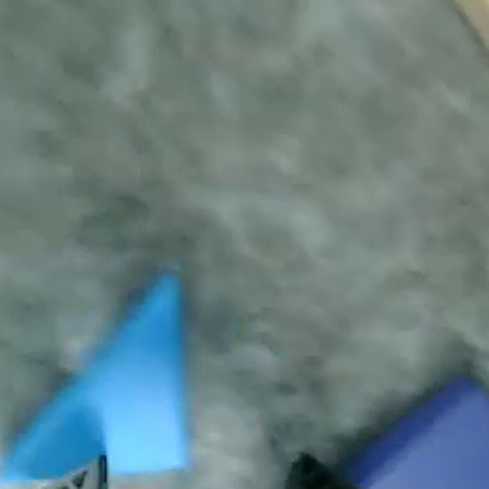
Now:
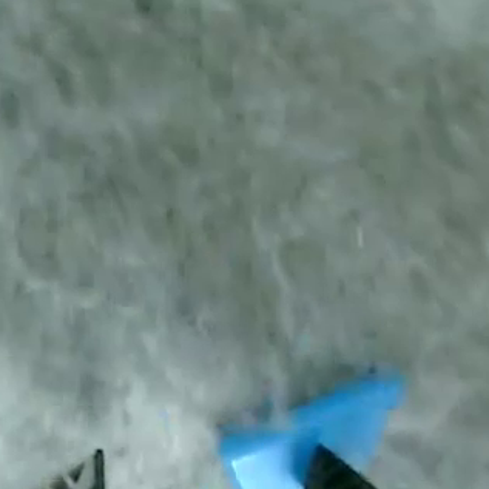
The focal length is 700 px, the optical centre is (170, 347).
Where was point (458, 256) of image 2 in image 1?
[90, 58]
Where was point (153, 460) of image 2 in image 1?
out of view
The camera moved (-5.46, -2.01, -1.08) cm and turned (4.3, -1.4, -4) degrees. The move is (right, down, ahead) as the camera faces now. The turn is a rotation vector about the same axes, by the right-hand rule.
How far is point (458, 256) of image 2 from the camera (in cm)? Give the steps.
Same point in image 1: (90, 58)
Lens distortion: small
Without the rotation = (90, 58) rotated by (-4.3, 1.4, 4) degrees = (127, 114)
Disparity in x = 127 - 458 = -331 px
Pixels from centre = 127 - 170 = -43 px
Depth = (focal length · move right - pixels from centre · move ahead) / disparity = (700 · (-5.46) - (-43) · (-1.08)) / (-331) = (-3822 - 46.44) / (-331) = -3868.44 / (-331) = 11.7 cm
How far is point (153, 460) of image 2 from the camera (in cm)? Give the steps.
Same point in image 1: out of view, so can't triangulate
Depth ≈ 13.6 cm
